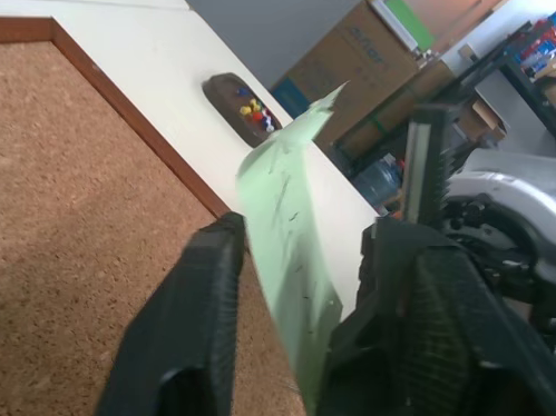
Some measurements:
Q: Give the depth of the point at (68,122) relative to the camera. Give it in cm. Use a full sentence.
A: The distance from the camera to the point at (68,122) is 23.0 centimetres.
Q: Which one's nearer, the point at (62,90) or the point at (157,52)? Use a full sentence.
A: Comparing how far the point at (62,90) and the point at (157,52) are from the camera, the nearer is the point at (62,90).
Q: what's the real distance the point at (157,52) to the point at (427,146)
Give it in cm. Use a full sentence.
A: Between the point at (157,52) and the point at (427,146), the distance is 33.4 centimetres.
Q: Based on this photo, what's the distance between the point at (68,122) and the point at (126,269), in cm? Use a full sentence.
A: The distance of the point at (68,122) from the point at (126,269) is about 9.0 centimetres.
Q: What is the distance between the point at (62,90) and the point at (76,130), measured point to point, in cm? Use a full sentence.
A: In the real scene, the point at (62,90) and the point at (76,130) are separated by 3.1 centimetres, point to point.
